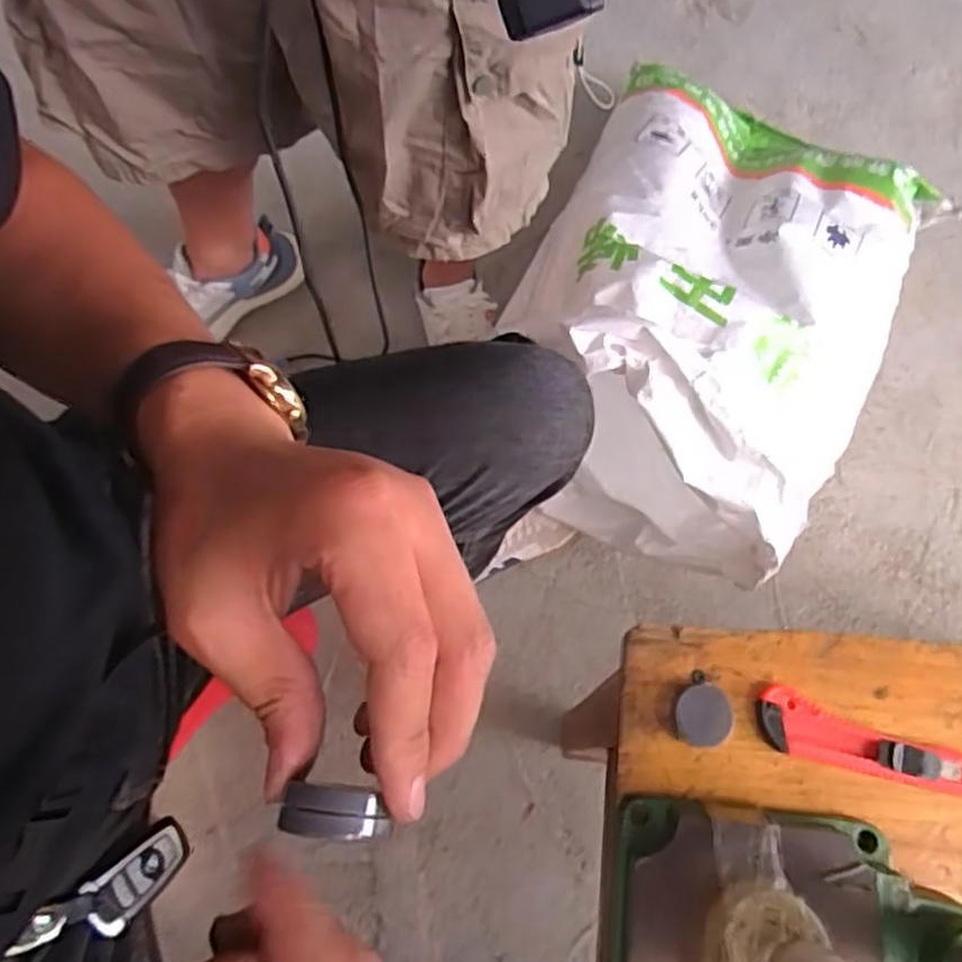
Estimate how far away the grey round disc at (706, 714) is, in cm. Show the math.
Opposite edges: (702, 680), (702, 749)
True size ≈ 3.9 cm
Size in the image = 749 - 680 = 69 px
Focal length ≈ 750 px
Depth = focal length * true size / size in the image = 750 * 3.9 / 69 = 42.4 cm
